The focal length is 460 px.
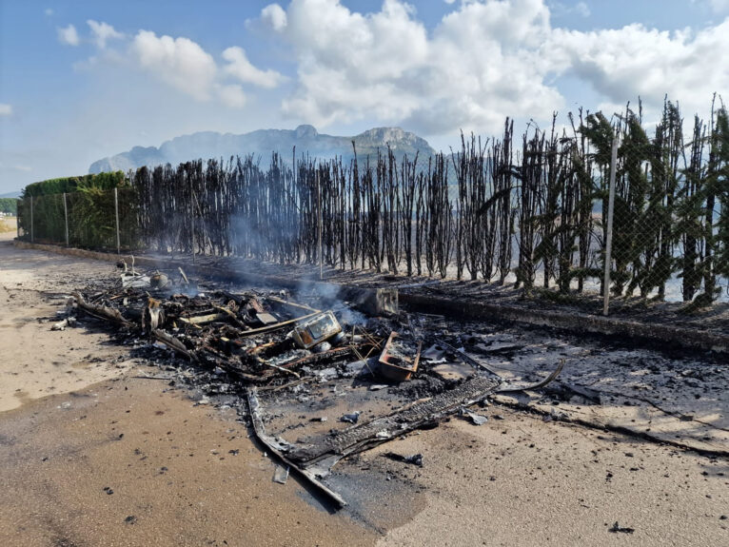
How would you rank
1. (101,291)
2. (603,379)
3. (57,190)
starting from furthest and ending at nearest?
(57,190)
(101,291)
(603,379)

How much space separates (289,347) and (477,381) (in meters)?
2.02

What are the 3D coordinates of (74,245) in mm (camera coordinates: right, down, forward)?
(-10310, -982, 16484)

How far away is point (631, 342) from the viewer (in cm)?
497

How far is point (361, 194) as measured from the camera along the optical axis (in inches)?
364

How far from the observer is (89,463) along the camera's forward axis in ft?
9.30

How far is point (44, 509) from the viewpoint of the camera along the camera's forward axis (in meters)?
2.39

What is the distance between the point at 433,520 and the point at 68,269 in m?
12.8

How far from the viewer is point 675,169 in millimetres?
5598

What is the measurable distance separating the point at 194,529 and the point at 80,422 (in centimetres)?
178

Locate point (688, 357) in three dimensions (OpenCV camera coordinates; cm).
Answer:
(314, 81, 449)

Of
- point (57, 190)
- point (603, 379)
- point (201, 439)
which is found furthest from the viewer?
point (57, 190)

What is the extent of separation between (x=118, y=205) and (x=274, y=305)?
11111 millimetres

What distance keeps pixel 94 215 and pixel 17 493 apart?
49.5 ft

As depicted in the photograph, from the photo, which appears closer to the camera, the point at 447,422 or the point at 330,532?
the point at 330,532

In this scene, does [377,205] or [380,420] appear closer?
[380,420]

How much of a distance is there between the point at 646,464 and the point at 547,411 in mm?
803

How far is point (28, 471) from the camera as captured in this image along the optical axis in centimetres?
276

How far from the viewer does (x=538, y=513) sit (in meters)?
2.25

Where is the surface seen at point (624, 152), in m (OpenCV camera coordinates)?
(3.25, -1.51, 5.79)

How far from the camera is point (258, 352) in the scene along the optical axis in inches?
186

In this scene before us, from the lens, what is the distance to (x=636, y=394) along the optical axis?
12.0 feet

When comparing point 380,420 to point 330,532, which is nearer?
point 330,532
